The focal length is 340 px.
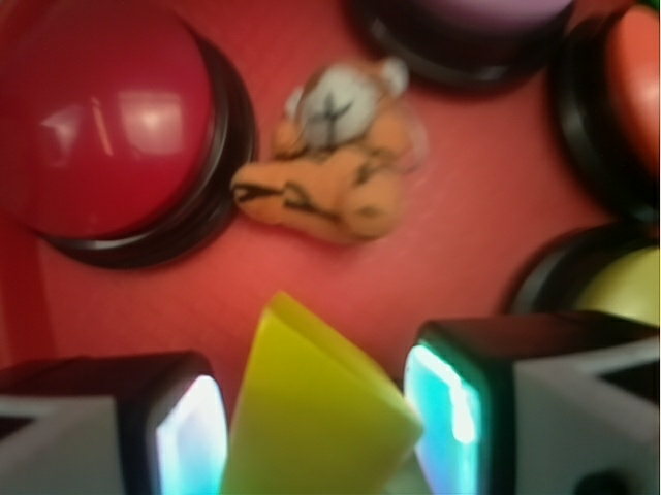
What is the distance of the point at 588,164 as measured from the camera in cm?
11.2

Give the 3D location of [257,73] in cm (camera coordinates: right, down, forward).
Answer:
(-2.0, -6.4, 12.0)

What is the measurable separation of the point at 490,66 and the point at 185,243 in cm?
11.5

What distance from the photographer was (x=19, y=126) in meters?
0.086

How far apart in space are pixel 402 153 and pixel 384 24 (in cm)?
5.2

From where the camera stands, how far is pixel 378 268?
0.388 feet

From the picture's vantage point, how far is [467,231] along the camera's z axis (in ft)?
0.391

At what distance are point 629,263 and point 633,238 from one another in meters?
0.019

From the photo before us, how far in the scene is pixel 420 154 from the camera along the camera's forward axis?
0.393 feet

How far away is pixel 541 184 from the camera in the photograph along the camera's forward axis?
0.120 meters

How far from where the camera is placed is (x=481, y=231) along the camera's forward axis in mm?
119

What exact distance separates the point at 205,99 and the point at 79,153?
36mm

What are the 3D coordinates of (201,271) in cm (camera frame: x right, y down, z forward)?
(-3.9, 0.7, 11.7)

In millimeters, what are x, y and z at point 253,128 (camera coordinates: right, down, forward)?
(-20, -41, 110)

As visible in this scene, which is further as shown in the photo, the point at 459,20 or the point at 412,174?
the point at 412,174

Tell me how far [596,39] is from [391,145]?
0.087 metres

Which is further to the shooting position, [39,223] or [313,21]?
[313,21]

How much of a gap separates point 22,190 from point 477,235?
143 millimetres

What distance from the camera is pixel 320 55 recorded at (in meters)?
0.120

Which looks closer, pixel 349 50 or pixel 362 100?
pixel 362 100

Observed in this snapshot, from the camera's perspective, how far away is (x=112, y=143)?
0.085 m
